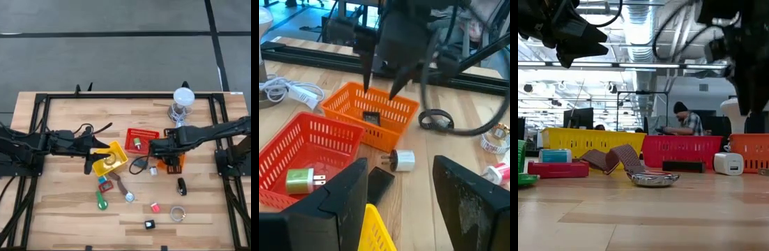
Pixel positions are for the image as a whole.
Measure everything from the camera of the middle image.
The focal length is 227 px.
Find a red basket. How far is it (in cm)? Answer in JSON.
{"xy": [269, 164], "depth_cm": 30.5}
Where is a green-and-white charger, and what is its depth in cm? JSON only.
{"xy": [301, 182], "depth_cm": 29.5}
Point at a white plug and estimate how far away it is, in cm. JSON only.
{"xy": [401, 160], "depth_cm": 35.2}
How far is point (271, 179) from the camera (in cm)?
31.0
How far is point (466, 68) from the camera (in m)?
0.582
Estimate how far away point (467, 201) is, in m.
0.074
